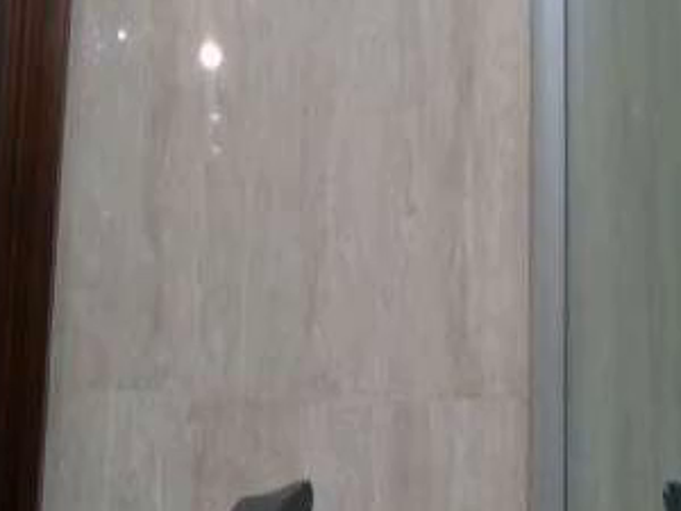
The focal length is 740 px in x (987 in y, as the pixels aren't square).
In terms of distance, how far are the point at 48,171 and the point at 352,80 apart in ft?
1.029

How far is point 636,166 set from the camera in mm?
815

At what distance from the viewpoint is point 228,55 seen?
0.820m

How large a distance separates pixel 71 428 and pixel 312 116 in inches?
13.24

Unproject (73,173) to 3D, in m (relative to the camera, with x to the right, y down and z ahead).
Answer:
(-0.260, -0.061, 0.788)

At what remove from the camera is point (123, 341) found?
77.8 centimetres

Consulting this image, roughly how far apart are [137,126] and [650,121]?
0.567m

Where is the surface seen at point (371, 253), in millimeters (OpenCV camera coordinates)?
(38, -2, 815)

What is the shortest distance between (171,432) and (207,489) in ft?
0.184

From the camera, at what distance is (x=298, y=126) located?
2.694ft

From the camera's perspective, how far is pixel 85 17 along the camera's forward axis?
806 millimetres

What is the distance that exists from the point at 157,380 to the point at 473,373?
33.1 cm

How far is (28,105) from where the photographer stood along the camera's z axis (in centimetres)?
77.4

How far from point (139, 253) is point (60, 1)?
203mm

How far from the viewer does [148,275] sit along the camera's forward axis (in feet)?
2.582

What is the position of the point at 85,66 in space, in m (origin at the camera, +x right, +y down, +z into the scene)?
(-0.254, -0.144, 0.801)

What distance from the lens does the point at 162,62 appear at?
31.90 inches

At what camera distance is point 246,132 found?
814 millimetres
